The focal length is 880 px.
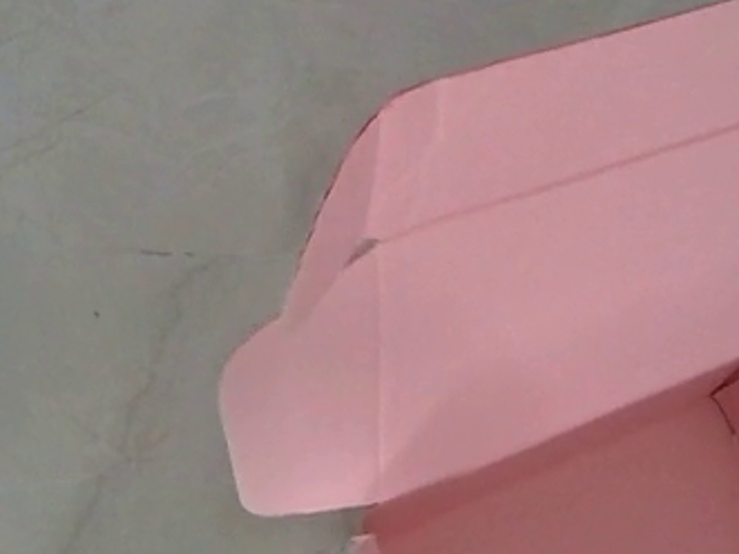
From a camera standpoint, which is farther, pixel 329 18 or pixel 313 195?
pixel 329 18

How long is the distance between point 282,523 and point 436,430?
0.224 feet

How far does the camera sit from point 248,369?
19.3 cm

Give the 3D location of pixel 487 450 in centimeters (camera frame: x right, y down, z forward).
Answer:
(3.6, 5.3, 26.8)

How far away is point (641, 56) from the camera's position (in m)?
0.167

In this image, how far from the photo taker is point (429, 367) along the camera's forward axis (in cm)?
21.9

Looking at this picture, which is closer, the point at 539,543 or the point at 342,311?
the point at 342,311

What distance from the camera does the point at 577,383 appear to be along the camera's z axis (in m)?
0.258

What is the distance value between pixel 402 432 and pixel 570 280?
6.2cm

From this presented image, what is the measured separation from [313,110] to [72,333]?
11.7cm

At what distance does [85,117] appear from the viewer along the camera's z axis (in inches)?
12.12

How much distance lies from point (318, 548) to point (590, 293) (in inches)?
4.84

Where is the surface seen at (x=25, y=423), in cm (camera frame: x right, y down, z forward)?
(-10.6, 4.5, 27.4)

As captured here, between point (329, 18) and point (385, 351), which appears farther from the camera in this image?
point (329, 18)

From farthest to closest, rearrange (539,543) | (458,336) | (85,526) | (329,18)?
(329,18)
(539,543)
(85,526)
(458,336)

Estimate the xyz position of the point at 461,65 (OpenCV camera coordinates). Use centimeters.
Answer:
(3.6, -8.3, 34.5)

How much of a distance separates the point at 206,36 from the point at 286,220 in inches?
3.06

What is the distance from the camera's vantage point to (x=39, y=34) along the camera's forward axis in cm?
31.4

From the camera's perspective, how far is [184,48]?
1.061ft

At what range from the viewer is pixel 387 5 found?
1.138 ft

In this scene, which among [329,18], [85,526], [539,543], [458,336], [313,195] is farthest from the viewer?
[329,18]

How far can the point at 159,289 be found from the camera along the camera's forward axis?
0.295 meters

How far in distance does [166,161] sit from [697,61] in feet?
0.631
